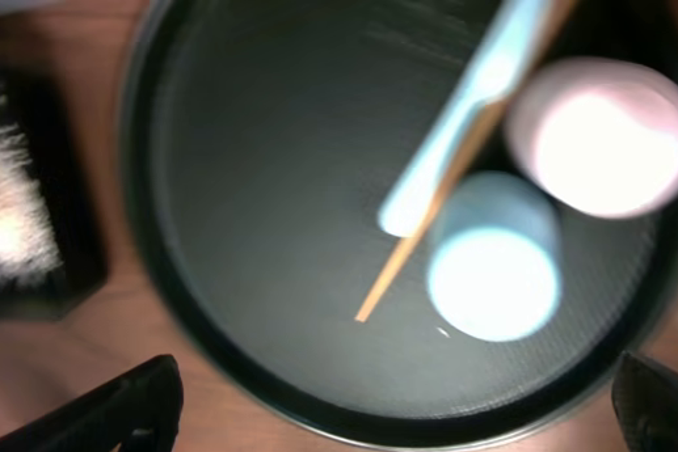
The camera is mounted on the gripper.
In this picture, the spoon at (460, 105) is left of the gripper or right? Right.
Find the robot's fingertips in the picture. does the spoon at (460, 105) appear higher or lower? Higher.
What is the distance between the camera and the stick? 285 millimetres.
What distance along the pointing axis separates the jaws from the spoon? 184 millimetres.
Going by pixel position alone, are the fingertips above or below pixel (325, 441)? Above.
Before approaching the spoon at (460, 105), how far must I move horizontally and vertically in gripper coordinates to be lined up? Right by 36 millimetres, then up by 36 millimetres.
